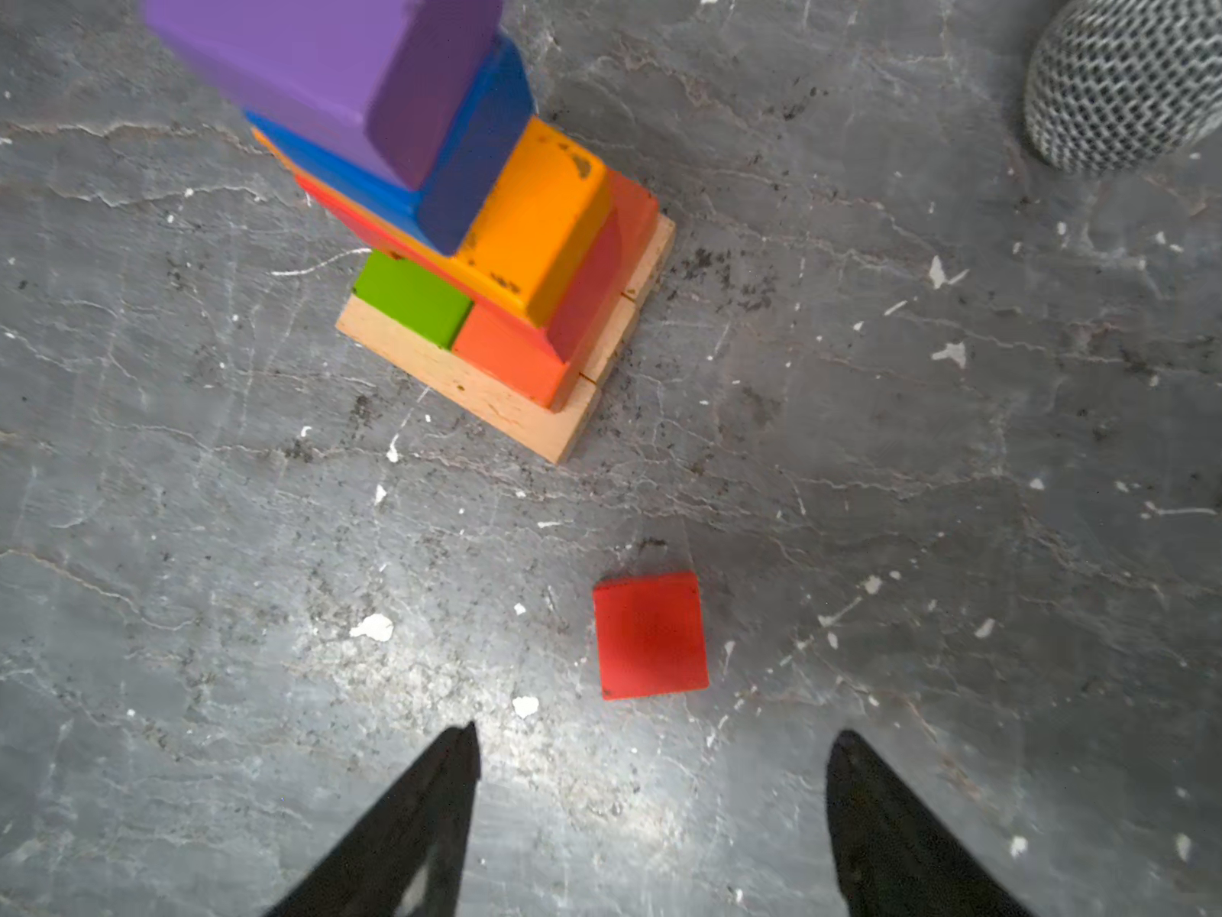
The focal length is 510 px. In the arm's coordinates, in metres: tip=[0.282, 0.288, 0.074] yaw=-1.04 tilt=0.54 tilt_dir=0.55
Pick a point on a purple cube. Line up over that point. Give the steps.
Purple cube: pixel (359, 71)
Going straight down, the gripper lands at: (648, 664)
Error right in the picture ≈ -0.032 m
Error up in the picture ≈ 0.090 m
Picture right, in the arm's axes = (cos(yaw), sin(yaw)) = (cos(-1.04), sin(-1.04)) = (0.506, -0.862)
Picture up, in the arm's axes = (-sin(yaw), cos(yaw)) = (0.862, 0.506)
Move = error right * picture right + error up * picture up = -0.032 * (0.506, -0.862) + 0.090 * (0.862, 0.506) = (0.061, 0.073) m
Target = tip + move = (0.282, 0.288) + (0.061, 0.073) = (0.343, 0.361) m
Distance to move = sqrt(0.061^2 + 0.073^2) = 0.095 m
Lined up before moving (within 0.02 m)? 0.095 >= 0.02, so no
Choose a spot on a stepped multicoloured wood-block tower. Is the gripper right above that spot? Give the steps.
Stepped multicoloured wood-block tower: pixel (517, 240)
Going straight down, the gripper lands at: (648, 664)
Error right in the picture ≈ -0.022 m
Error up in the picture ≈ 0.086 m
Picture right, in the arm's axes = (cos(yaw), sin(yaw)) = (cos(-1.04), sin(-1.04)) = (0.506, -0.862)
Picture up, in the arm's axes = (-sin(yaw), cos(yaw)) = (0.862, 0.506)
Move = error right * picture right + error up * picture up = -0.022 * (0.506, -0.862) + 0.086 * (0.862, 0.506) = (0.063, 0.062) m
Target = tip + move = (0.282, 0.288) + (0.063, 0.062) = (0.345, 0.350) m
Distance to move = sqrt(0.063^2 + 0.062^2) = 0.088 m
Lined up (within 0.02 m)? 0.088 >= 0.02, so no
